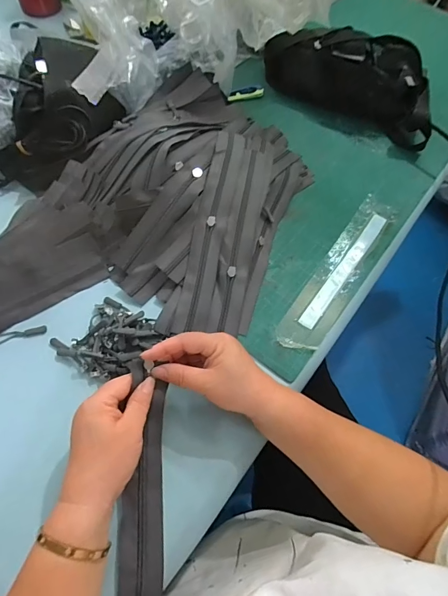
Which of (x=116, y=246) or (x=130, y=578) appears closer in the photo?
(x=130, y=578)

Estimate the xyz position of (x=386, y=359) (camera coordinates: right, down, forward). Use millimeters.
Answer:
(538, 205, 1224)

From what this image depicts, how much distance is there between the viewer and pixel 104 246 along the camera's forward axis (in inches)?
18.88

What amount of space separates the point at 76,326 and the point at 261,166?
318 millimetres

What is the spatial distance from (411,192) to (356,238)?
0.445ft

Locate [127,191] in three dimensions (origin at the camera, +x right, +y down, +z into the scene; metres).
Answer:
(-0.125, -0.138, 0.476)

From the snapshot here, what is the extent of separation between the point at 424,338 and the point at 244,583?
1.135 metres

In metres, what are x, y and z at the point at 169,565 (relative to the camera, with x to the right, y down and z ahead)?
(-0.050, 0.246, 0.339)

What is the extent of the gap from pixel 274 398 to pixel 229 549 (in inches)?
8.01

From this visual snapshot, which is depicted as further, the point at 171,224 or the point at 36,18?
the point at 36,18

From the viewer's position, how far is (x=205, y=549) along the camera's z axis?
439mm

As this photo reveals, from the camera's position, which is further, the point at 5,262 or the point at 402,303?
the point at 402,303

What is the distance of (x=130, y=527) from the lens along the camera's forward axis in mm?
346

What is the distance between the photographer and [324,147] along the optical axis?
602mm

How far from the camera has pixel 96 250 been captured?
47.6cm

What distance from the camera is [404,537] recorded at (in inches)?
12.68

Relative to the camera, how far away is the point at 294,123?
62.3cm

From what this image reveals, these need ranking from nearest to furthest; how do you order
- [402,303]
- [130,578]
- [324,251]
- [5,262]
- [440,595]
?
[440,595] < [130,578] < [5,262] < [324,251] < [402,303]

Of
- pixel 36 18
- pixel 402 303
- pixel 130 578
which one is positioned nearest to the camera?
pixel 130 578

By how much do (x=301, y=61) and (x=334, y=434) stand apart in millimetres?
589

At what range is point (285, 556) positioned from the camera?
36.4 cm

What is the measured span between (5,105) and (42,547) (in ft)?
1.862

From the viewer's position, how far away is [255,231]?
1.568ft
